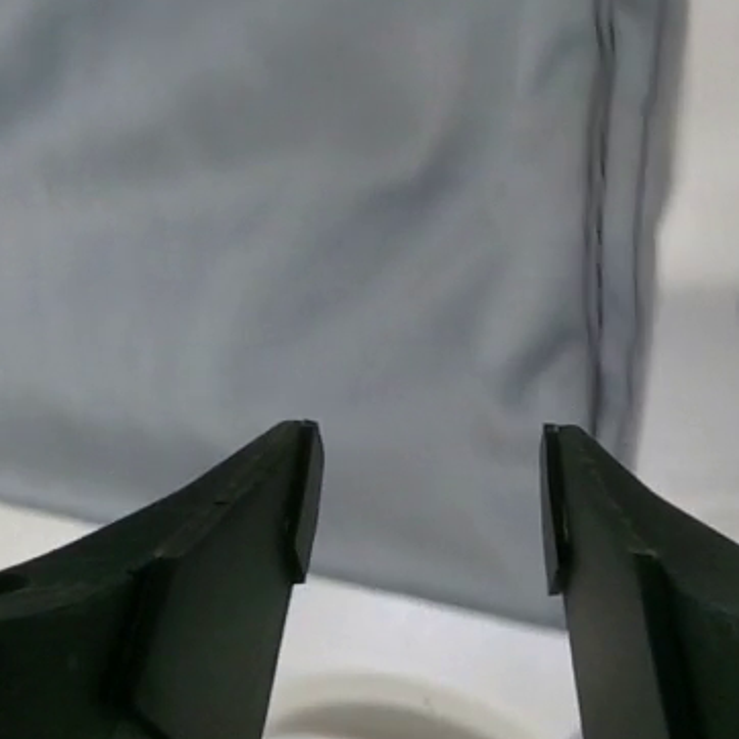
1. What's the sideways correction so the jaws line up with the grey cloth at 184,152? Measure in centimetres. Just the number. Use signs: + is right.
-9.1
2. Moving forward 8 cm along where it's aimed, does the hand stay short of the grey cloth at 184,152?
Yes
